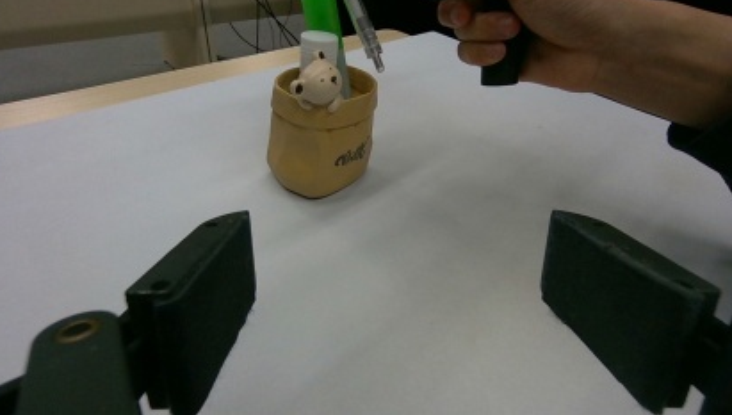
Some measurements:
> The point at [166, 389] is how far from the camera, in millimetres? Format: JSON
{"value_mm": 68}
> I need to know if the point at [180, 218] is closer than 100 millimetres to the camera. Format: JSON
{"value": false}
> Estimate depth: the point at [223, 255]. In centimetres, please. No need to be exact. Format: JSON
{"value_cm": 8}
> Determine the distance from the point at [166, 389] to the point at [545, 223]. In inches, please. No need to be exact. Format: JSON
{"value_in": 12}
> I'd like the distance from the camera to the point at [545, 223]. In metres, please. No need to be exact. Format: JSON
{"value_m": 0.31}
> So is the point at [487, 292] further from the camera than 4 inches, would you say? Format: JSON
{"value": true}
